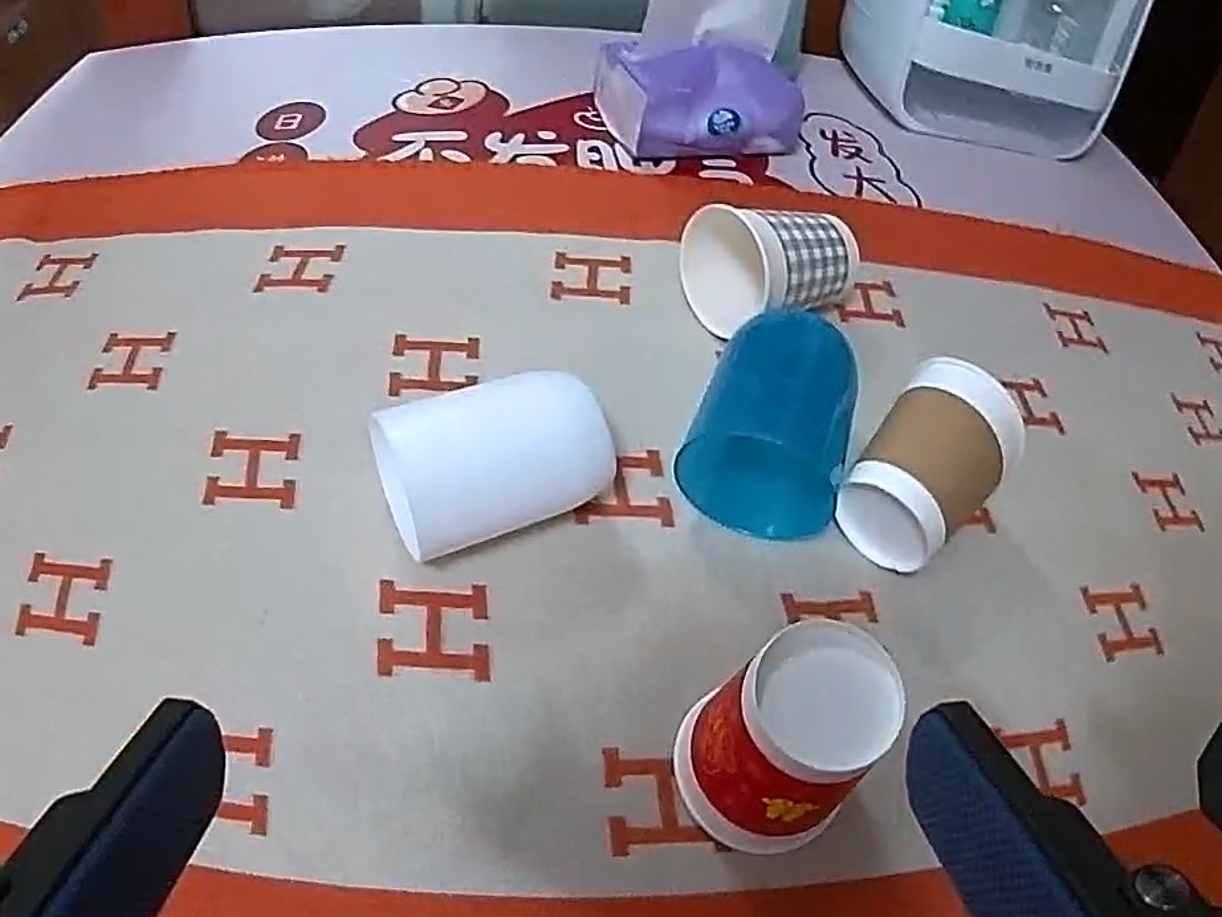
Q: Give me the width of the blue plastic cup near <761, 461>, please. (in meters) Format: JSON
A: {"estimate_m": 0.069}
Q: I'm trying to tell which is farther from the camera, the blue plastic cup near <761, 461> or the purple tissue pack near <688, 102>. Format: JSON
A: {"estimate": "purple tissue pack"}
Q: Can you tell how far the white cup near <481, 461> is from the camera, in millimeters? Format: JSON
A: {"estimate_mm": 321}
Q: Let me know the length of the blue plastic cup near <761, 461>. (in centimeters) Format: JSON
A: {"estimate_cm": 11.0}
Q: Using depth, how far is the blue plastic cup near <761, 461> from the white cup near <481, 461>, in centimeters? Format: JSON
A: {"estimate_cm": 11.6}
